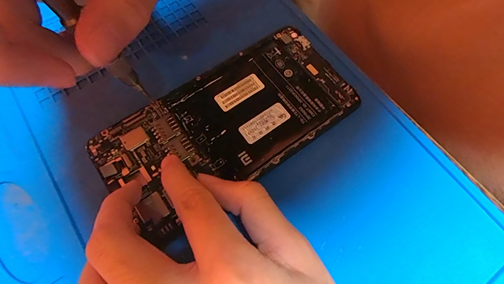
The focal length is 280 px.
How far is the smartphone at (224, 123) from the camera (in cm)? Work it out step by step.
Opposite edges: (108, 190), (313, 46)
Actual size parallel to the image plane: about 14.4 cm
Size in the image = sqrt((313 - 108)^2 + (190 - 46)^2) = 251 px
Depth = focal length * actual size / size in the image = 280 * 14.4 / 251 = 16.1 cm
